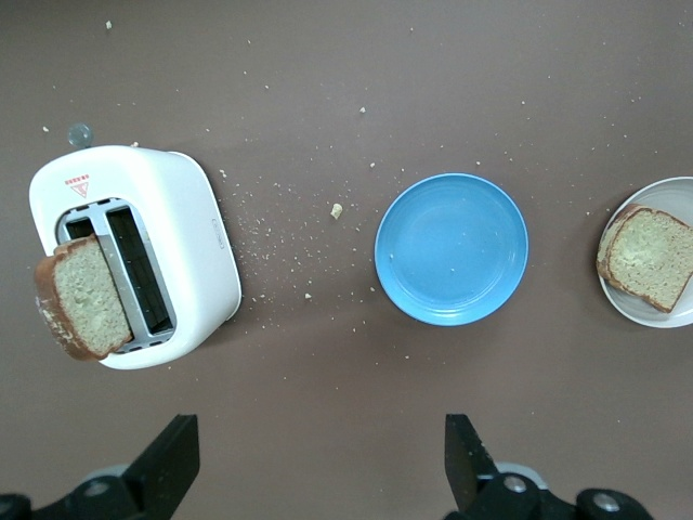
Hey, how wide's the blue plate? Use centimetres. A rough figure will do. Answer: Around 20cm
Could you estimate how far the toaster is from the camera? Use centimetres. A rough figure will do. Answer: Around 39cm
